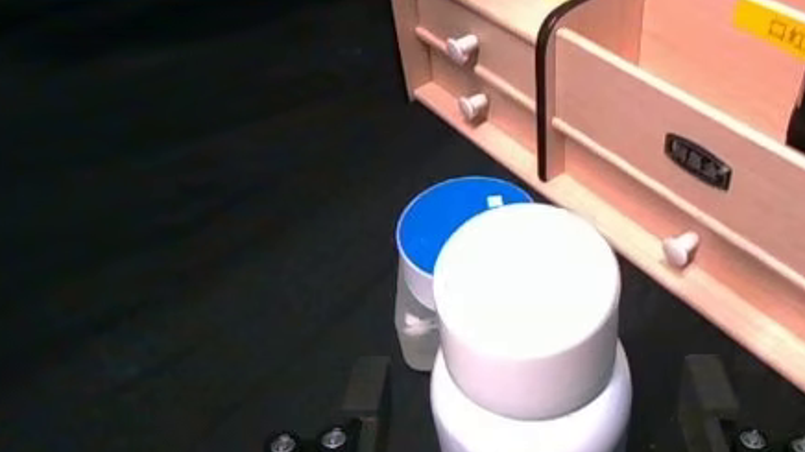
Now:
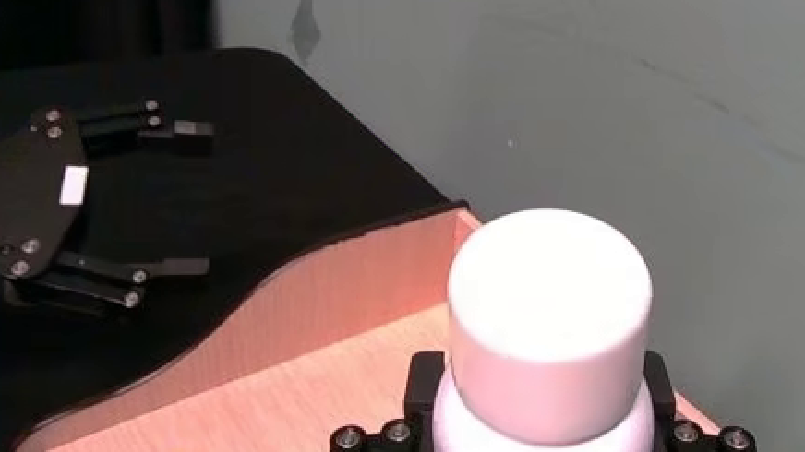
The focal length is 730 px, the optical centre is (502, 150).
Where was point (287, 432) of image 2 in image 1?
out of view
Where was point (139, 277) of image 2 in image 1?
out of view
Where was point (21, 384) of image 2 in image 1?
[319, 18]
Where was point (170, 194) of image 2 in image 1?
out of view
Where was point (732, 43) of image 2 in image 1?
out of view
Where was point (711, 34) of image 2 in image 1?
out of view
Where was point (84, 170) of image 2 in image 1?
out of view
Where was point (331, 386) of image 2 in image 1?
out of view
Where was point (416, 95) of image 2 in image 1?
out of view
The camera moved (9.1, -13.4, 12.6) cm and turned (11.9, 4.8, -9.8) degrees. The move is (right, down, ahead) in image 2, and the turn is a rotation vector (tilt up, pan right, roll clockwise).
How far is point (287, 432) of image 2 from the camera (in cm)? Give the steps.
Same point in image 1: out of view, so can't triangulate
Estimated depth ≈ 27.7 cm
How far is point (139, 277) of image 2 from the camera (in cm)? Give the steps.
Same point in image 1: out of view, so can't triangulate
Estimated depth ≈ 29.3 cm
